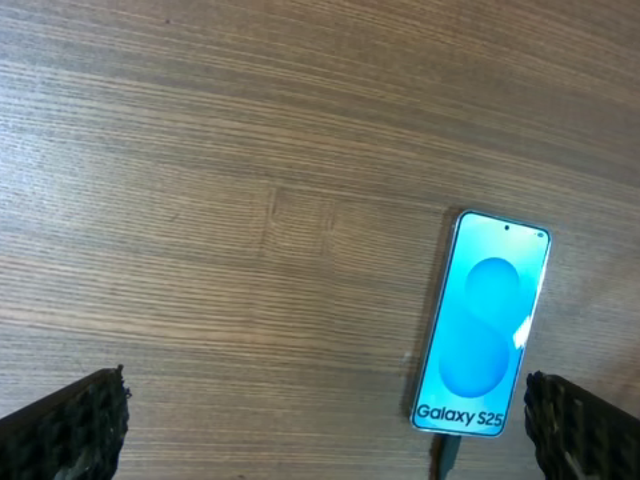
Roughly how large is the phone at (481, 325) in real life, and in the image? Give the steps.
Actual size: about 14.4 cm
Endpoints: (457, 433), (506, 220)
Size in pixels = sqrt((506 - 457)^2 + (433 - 220)^2) = 219 px
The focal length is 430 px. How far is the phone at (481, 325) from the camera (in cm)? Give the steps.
Depth = focal length * actual size / size in pixels = 430 * 14.4 / 219 = 28.3 cm
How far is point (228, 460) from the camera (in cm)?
26.1
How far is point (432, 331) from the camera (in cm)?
28.0
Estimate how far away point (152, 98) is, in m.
0.235
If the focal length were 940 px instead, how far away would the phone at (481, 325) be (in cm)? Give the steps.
Depth = focal length * actual size / size in pixels = 940 * 14.4 / 219 = 61.8 cm
